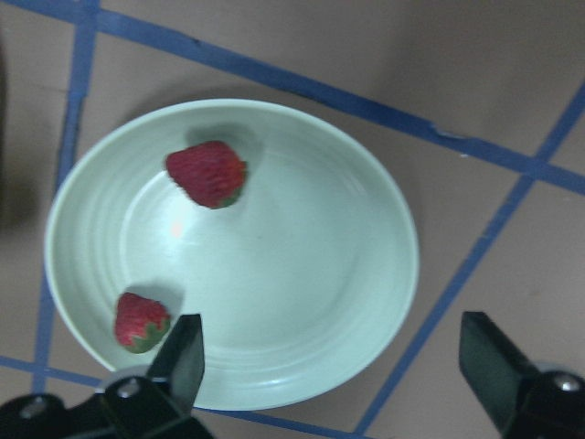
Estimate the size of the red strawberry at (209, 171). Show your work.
True size ≈ 3.6 cm
Opposite edges: (185, 149), (237, 198)
Size in the image = √((237 − 185)² + (198 − 149)²) = 71 px
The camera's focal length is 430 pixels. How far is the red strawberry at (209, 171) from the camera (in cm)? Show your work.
Distance = focal length × true size ÷ size in the image = 430 × 3.6 ÷ 71 = 21.8 cm
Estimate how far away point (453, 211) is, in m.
0.26
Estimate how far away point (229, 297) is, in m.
0.26
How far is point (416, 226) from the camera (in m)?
0.26
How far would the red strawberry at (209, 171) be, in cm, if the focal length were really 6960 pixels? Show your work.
Distance = focal length × true size ÷ size in the image = 6960 × 3.6 ÷ 71 = 352.9 cm
